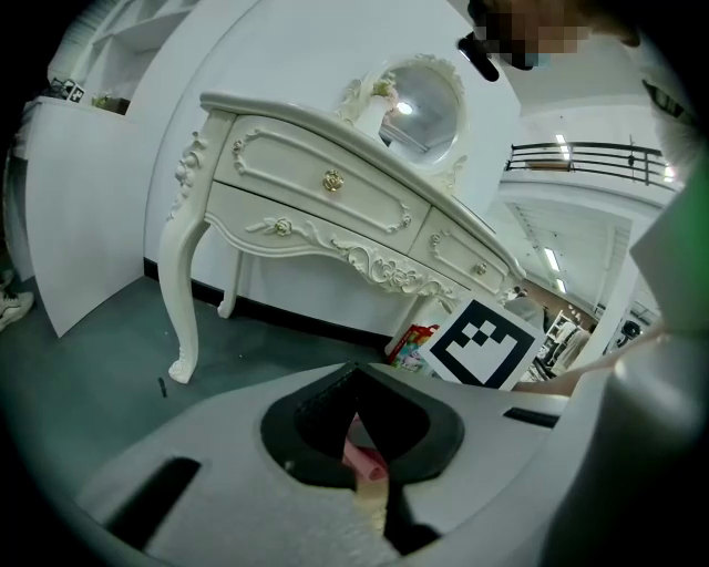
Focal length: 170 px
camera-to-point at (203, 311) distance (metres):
0.633
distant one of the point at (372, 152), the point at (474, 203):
point at (474, 203)
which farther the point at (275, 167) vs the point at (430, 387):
point at (275, 167)
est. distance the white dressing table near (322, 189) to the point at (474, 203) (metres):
0.889
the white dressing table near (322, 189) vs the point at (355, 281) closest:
white dressing table near (322, 189)
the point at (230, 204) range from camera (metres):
0.222
